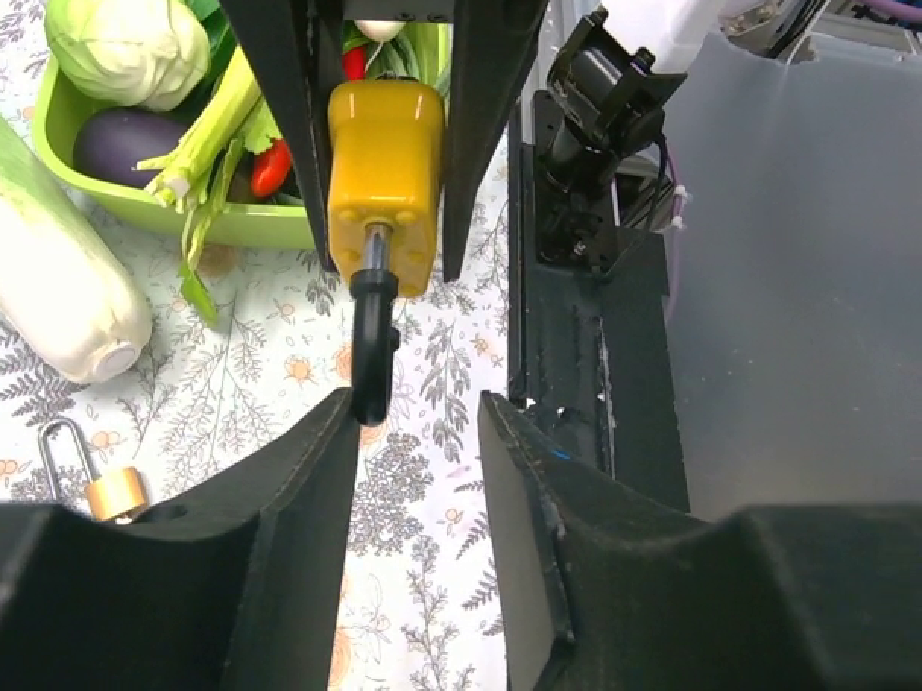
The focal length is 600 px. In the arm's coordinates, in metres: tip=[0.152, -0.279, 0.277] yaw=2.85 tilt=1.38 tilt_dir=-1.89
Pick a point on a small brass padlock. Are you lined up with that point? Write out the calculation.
Small brass padlock: pixel (117, 497)
Where the gripper would land if lowered vertically: (361, 555)
Offset right in the picture: about -0.148 m
Offset up in the picture: about 0.026 m
Picture right, in the arm's axes = (cos(yaw), sin(yaw)) = (cos(2.85), sin(2.85)) = (-0.958, 0.287)
Picture up, in the arm's axes = (-sin(yaw), cos(yaw)) = (-0.287, -0.958)
Move = offset right * picture right + offset up * picture up = -0.148 * (-0.958, 0.287) + 0.026 * (-0.287, -0.958) = (0.134, -0.067) m
Target = tip + move = (0.152, -0.279) + (0.134, -0.067) = (0.286, -0.346) m
Length of the move = sqrt(0.134^2 + (-0.067)^2) = 0.150 m
Lined up (within 0.02 m)? 0.150 >= 0.02, so no
